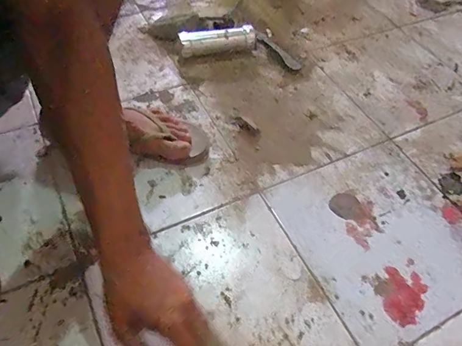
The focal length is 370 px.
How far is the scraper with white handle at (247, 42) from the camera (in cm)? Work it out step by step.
Endpoints: (180, 50), (301, 65)
True size ≈ 27.4 cm
Size in the image = √((301 - 180)² + (65 - 50)²) = 122 px
Depth = focal length × true size / size in the image = 370 × 27.4 / 122 = 83.1 cm
